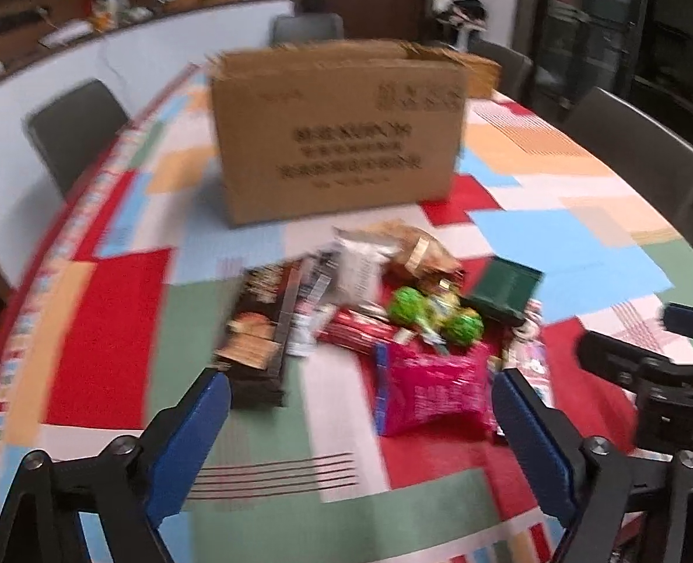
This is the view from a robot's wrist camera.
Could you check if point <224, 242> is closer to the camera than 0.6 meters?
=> yes
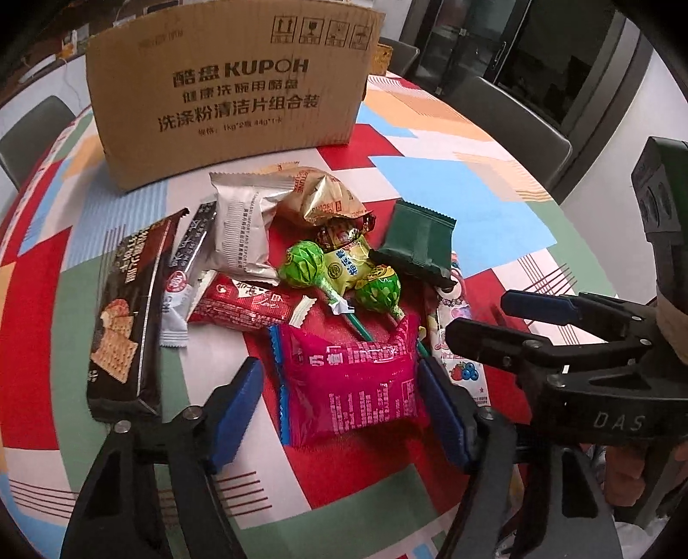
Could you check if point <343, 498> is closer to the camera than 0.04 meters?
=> no
